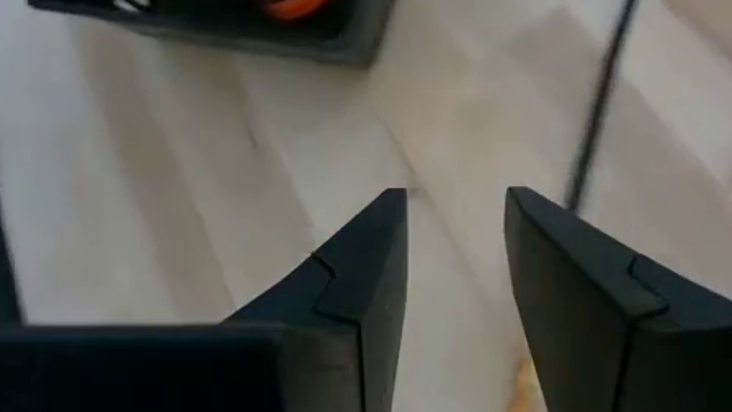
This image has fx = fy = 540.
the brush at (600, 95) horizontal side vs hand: right
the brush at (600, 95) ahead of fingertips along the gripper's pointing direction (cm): 9.8
